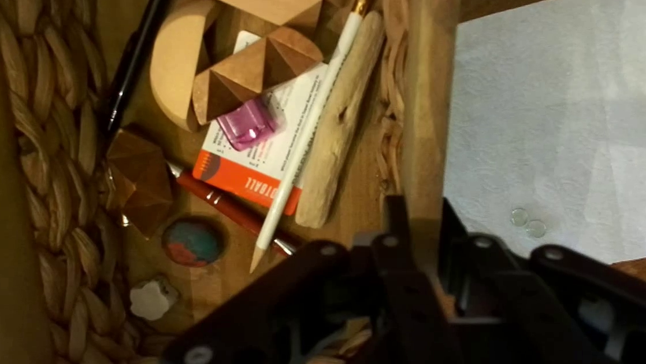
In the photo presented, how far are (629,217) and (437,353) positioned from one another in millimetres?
468

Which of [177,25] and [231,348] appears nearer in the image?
[231,348]

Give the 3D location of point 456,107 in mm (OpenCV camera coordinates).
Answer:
(142, -79, 446)

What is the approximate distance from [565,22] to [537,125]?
10.3 cm

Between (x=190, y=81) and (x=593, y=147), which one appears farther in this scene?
(x=593, y=147)

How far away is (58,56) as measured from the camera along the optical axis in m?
0.213

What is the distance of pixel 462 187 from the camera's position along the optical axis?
457 mm

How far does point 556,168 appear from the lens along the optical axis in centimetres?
43.8

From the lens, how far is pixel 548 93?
16.77 inches

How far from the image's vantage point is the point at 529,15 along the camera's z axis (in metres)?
0.419

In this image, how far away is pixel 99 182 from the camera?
237 mm

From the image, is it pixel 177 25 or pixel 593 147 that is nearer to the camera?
pixel 177 25

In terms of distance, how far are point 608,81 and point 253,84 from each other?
0.381m

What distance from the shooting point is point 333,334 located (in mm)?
123

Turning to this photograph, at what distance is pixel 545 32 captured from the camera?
16.47 inches

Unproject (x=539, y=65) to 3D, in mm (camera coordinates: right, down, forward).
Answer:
(220, -118, 424)

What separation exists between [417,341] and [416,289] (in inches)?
0.75
